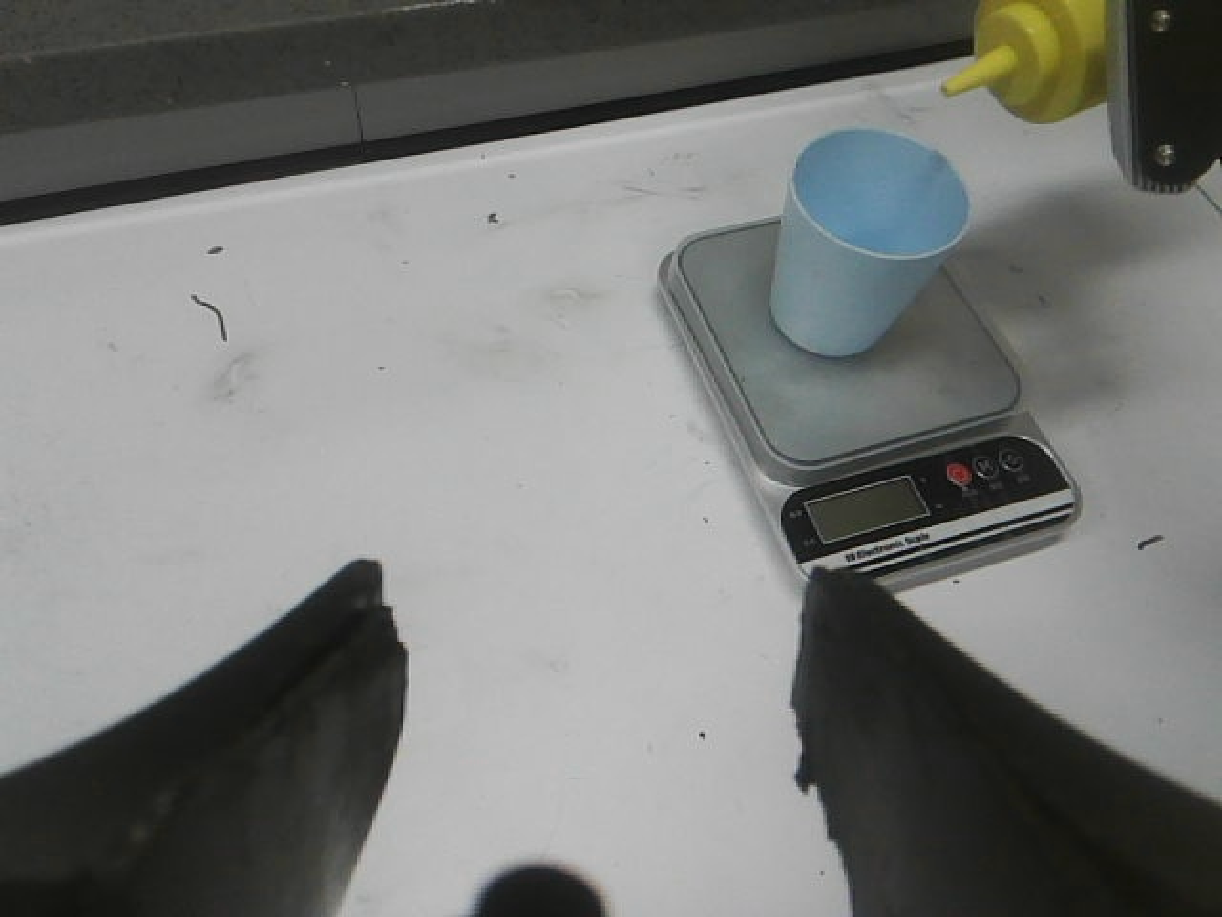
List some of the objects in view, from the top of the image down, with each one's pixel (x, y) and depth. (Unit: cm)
1. light blue cup: [869, 216], 43.1 cm
2. silver electronic scale: [915, 457], 43.5 cm

